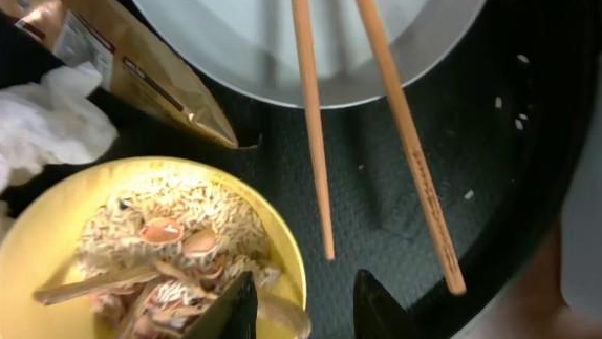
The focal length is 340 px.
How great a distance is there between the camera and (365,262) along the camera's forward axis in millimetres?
202

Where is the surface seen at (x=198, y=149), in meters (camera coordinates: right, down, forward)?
(-0.053, -0.010, 0.178)

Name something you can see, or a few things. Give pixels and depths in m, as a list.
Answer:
- round tray (375, 197): 0.196 m
- chopsticks (309, 114): 0.157 m
- plate (234, 30): 0.170 m
- wrapper (129, 67): 0.140 m
- bowl (49, 235): 0.147 m
- tissue (35, 135): 0.134 m

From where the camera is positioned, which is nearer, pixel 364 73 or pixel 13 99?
pixel 13 99

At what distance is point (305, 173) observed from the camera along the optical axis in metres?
0.19

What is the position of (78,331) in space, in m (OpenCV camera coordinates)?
(-0.104, 0.076, 0.160)

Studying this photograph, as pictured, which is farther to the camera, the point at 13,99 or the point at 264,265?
the point at 264,265

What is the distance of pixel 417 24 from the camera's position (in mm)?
180

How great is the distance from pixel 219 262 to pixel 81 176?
7.1cm

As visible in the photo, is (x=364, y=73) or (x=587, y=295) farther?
(x=587, y=295)

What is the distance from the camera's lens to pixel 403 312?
0.07 m

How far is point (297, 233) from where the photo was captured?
0.19 meters

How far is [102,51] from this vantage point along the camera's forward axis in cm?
14.2

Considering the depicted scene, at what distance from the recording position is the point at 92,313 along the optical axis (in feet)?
0.56

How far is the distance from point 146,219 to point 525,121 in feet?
0.73

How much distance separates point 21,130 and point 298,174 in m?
0.12

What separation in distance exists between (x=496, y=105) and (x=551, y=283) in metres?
0.13

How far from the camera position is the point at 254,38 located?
6.75 inches
